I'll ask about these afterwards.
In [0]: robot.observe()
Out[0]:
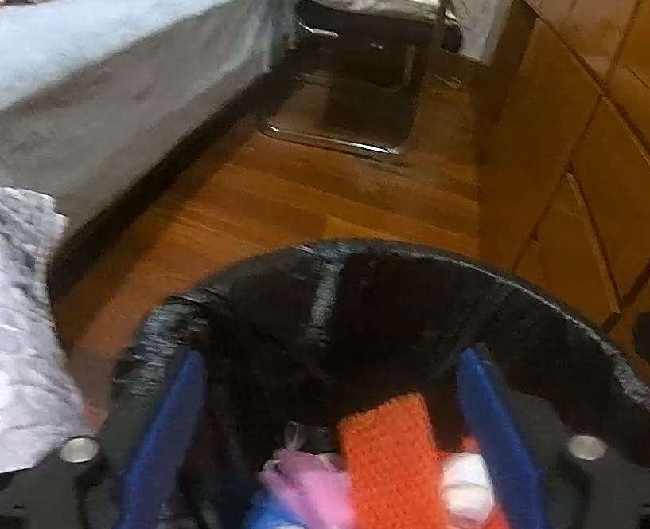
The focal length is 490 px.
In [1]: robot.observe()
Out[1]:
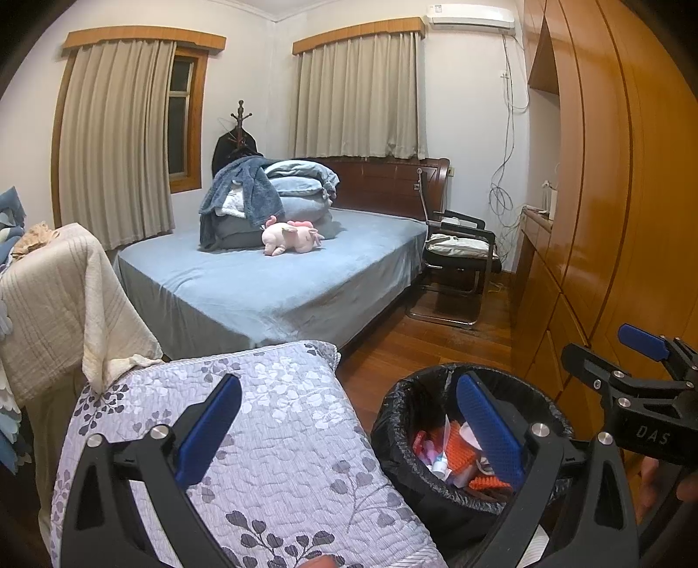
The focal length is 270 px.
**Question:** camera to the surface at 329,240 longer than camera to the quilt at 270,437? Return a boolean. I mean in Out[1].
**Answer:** True

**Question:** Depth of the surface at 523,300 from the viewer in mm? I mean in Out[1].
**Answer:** 1345 mm

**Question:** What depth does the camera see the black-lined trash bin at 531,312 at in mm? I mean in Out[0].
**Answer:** 353 mm

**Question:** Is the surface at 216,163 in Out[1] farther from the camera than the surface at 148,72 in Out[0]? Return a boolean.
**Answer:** True

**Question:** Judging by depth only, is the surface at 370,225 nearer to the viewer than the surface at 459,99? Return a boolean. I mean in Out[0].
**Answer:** True

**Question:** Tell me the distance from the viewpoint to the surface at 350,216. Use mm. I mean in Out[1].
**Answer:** 2202 mm

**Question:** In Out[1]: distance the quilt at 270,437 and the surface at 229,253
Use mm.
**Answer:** 1208 mm

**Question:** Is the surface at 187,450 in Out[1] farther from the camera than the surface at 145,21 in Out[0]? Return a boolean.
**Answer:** False

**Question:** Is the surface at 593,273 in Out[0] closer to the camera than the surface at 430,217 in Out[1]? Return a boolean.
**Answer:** True

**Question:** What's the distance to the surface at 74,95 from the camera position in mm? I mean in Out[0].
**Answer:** 697 mm

